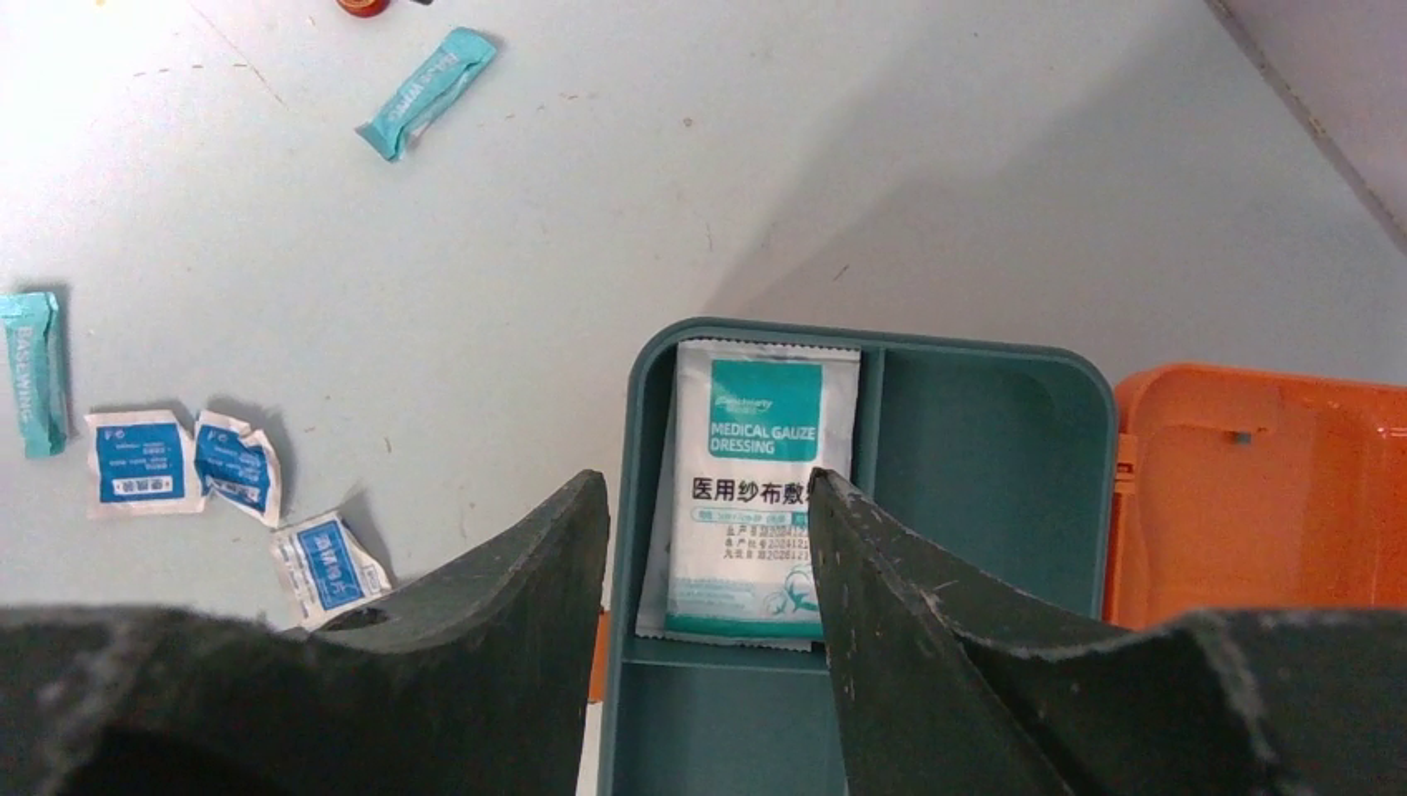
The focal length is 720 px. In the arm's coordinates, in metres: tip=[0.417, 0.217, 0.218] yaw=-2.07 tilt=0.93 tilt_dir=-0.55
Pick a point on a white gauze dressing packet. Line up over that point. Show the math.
White gauze dressing packet: pixel (764, 397)
Where the gripper would land: (691, 465)
Gap right in the image: about 0.023 m
Gap up in the image: about 0.022 m
Image right, in the arm's axes = (cos(yaw), sin(yaw)) = (cos(-2.07), sin(-2.07)) = (-0.479, -0.878)
Image up, in the arm's axes = (-sin(yaw), cos(yaw)) = (0.878, -0.479)
Move = gap right * image right + gap up * image up = 0.023 * (-0.479, -0.878) + 0.022 * (0.878, -0.479) = (0.008, -0.031) m
New position = tip + move = (0.417, 0.217) + (0.008, -0.031) = (0.425, 0.186) m
Length of the move = sqrt(0.008^2 + (-0.031)^2) = 0.032 m
Lined up already (within 0.02 m)? 0.032 >= 0.02, so no
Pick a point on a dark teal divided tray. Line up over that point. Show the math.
Dark teal divided tray: pixel (984, 415)
Where the gripper would land: (691, 465)
Gap right in the image: about 0.101 m
Gap up in the image: about 0.016 m
Image right, in the arm's axes = (cos(yaw), sin(yaw)) = (cos(-2.07), sin(-2.07)) = (-0.479, -0.878)
Image up, in the arm's axes = (-sin(yaw), cos(yaw)) = (0.878, -0.479)
Move = gap right * image right + gap up * image up = 0.101 * (-0.479, -0.878) + 0.016 * (0.878, -0.479) = (-0.034, -0.096) m
New position = tip + move = (0.417, 0.217) + (-0.034, -0.096) = (0.383, 0.121) m
Length of the move = sqrt((-0.034)^2 + (-0.096)^2) = 0.102 m
Lined up already (within 0.02 m)? 0.102 >= 0.02, so no
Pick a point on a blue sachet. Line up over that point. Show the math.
Blue sachet: pixel (452, 67)
Where the gripper would land: (691, 465)
Gap right in the image: about -0.110 m
Gap up in the image: about 0.186 m
Image right, in the arm's axes = (cos(yaw), sin(yaw)) = (cos(-2.07), sin(-2.07)) = (-0.479, -0.878)
Image up, in the arm's axes = (-sin(yaw), cos(yaw)) = (0.878, -0.479)
Move = gap right * image right + gap up * image up = -0.110 * (-0.479, -0.878) + 0.186 * (0.878, -0.479) = (0.216, 0.007) m
New position = tip + move = (0.417, 0.217) + (0.216, 0.007) = (0.633, 0.224) m
Length of the move = sqrt(0.216^2 + 0.007^2) = 0.216 m
Lined up already (within 0.02 m)? 0.216 >= 0.02, so no
